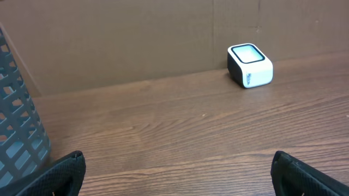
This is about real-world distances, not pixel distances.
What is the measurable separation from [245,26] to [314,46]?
26.2cm

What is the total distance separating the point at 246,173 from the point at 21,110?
1.116 ft

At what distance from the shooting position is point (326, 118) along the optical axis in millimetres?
347

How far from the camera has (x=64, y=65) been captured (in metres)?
0.592

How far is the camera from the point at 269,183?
248 mm

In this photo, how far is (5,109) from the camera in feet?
0.744

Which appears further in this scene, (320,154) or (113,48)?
(113,48)

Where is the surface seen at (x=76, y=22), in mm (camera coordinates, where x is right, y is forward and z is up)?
(-298, 530, 230)

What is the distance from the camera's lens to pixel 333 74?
491 mm

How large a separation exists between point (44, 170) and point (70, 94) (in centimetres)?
60.6

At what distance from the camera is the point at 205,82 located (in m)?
0.546

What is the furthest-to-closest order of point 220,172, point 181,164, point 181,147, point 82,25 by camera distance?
point 82,25
point 181,147
point 181,164
point 220,172

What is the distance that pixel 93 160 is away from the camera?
32.7 cm

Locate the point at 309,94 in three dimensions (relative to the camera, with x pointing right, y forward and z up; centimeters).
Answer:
(32.3, 42.1, 1.0)

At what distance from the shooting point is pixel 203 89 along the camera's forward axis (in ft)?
1.661

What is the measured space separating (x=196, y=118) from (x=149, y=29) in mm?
329

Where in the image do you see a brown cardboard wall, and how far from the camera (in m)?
[137, 38], 0.561 m

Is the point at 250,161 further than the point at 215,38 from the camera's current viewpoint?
No
